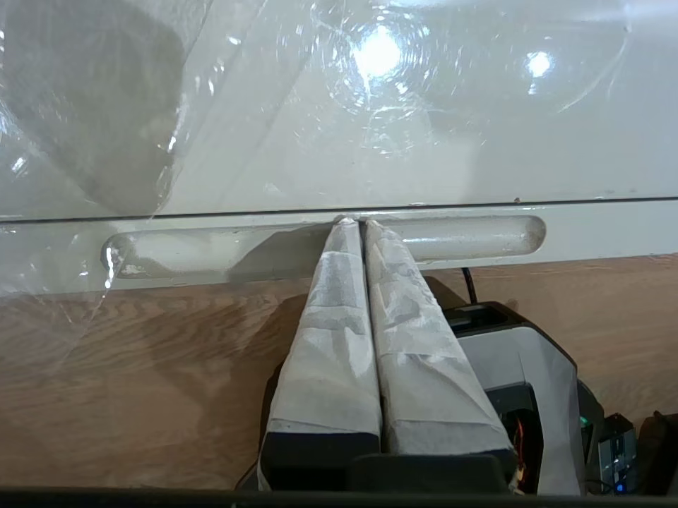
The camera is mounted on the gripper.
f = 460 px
Which of these two is further from the camera: the spot at (164,470), the spot at (652,453)?

the spot at (652,453)

Between the spot at (126,426) and the spot at (652,453), how far is it?

1115 mm

Judging from the image, how far is the spot at (164,470) from the spot at (174,355)?

246 mm

Check whether the distance from the camera to the spot at (112,323) exceeds 500 mm.

yes

Where along the depth axis is the spot at (96,369), counting from the camera?

781 mm

Estimate depth: the spot at (150,478).

852 mm

How far is the spot at (96,369) to the spot at (150,478)?

246 mm

what is distance of the spot at (174,355) to the camera

797 mm

